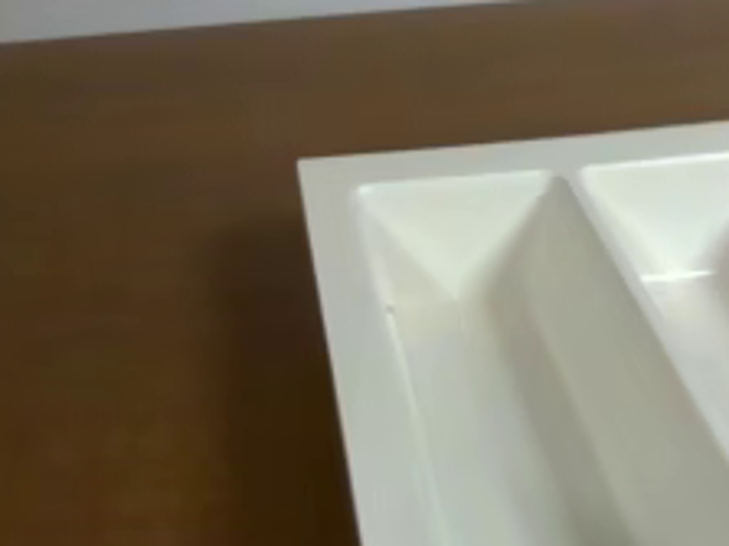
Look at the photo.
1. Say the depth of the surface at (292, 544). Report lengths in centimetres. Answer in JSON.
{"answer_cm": 30.8}
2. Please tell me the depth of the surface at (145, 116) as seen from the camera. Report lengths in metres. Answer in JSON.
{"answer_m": 0.516}
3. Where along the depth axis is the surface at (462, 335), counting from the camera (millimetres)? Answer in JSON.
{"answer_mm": 383}
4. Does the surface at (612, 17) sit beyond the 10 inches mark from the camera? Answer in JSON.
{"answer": true}
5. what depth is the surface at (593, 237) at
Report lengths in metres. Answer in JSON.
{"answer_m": 0.360}
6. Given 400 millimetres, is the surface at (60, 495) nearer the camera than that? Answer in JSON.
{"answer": true}
